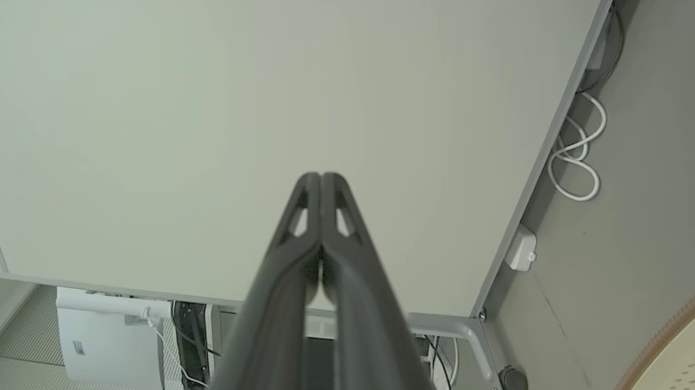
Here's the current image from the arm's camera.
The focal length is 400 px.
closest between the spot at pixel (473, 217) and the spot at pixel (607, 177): The spot at pixel (607, 177).
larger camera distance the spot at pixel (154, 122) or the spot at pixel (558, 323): The spot at pixel (558, 323).
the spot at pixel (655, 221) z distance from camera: 62 cm.
